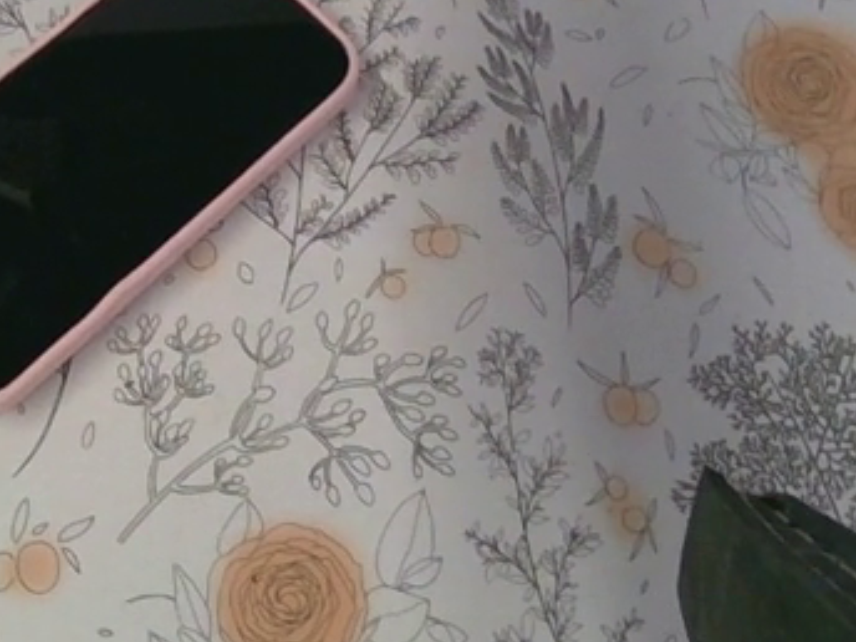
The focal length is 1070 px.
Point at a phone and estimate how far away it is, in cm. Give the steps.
Pixel: (110, 145)
Edges: (18, 58), (190, 246)
Size in the image = √((190 - 18)² + (246 - 58)²) = 255 px
True size ≈ 7.6 cm
Depth = focal length · true size / size in the image = 1070 · 7.6 / 255 = 31.9 cm
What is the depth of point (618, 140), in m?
0.32
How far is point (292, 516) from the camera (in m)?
0.28
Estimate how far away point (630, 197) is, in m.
0.32
